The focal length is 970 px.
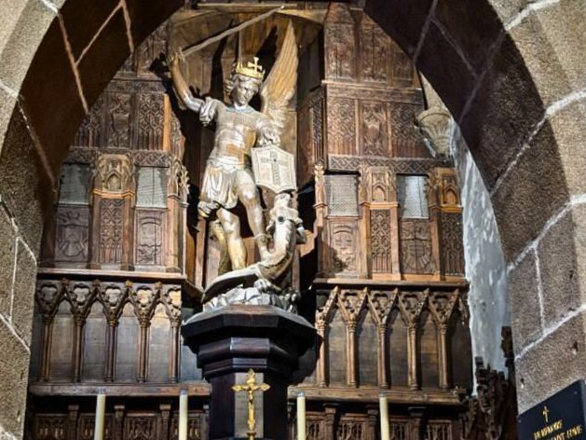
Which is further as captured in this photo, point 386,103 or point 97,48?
point 386,103

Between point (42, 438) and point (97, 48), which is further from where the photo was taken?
point (42, 438)

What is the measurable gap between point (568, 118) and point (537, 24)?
294mm

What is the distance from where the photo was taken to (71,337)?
763 cm

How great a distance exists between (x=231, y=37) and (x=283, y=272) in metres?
2.79

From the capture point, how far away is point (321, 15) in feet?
29.3

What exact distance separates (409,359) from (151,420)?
210 cm

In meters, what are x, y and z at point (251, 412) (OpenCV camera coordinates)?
(-0.27, 1.26, 6.33)

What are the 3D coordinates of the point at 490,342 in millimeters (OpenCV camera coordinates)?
(1494, 927, 7344)

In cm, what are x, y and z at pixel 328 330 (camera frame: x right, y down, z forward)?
(29, 89, 782)

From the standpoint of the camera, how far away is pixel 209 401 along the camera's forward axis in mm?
7410

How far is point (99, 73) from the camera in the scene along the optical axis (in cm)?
325

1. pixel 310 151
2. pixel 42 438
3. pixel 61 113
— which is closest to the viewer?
pixel 61 113

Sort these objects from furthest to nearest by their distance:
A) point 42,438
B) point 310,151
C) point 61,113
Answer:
point 310,151
point 42,438
point 61,113

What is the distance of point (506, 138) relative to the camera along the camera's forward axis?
304cm

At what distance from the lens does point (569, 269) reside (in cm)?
261

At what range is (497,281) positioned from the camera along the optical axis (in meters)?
7.13

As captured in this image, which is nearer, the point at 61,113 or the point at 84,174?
the point at 61,113

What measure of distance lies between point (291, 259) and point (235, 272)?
43 cm

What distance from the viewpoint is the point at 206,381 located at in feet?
24.6

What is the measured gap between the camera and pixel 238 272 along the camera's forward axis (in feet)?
23.9

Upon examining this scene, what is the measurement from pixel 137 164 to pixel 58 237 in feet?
2.96

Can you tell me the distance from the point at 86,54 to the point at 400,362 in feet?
17.2
